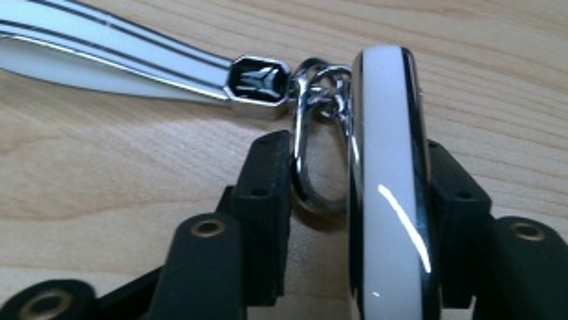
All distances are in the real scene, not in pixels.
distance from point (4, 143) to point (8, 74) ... 0.023 m
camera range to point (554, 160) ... 0.122 m
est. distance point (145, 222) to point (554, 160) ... 0.125 m
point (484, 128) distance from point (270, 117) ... 0.070 m
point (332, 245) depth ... 0.108 m
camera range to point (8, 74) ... 0.124 m
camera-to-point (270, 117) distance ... 0.114 m
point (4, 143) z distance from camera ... 0.116 m
